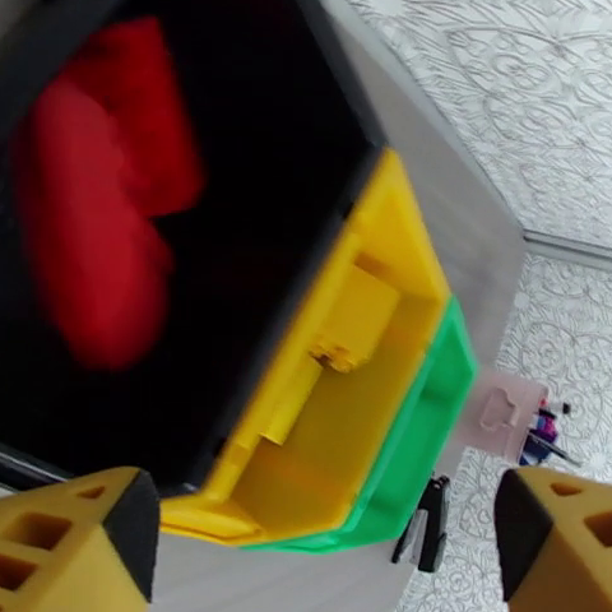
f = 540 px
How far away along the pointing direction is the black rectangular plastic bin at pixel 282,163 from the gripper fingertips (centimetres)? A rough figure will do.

14

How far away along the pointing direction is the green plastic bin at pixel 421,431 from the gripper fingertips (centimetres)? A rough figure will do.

20

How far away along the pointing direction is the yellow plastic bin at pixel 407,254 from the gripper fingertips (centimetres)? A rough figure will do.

16

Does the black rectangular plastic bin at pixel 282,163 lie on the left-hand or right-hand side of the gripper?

left

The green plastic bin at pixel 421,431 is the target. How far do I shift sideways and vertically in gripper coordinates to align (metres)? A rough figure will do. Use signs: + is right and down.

(0.08, 0.20)

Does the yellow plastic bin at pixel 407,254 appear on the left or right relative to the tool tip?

right

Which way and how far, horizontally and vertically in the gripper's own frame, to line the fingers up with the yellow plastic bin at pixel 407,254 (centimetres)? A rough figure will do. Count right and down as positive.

(4, 3)

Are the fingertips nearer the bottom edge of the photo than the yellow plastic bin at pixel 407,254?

yes

